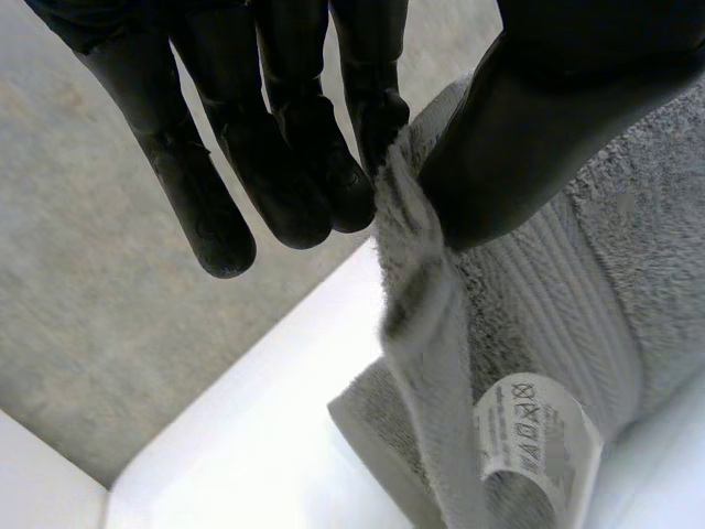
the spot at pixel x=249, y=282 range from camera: 659 mm.
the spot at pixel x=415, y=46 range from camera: 748 mm.
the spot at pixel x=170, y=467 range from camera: 501 mm.
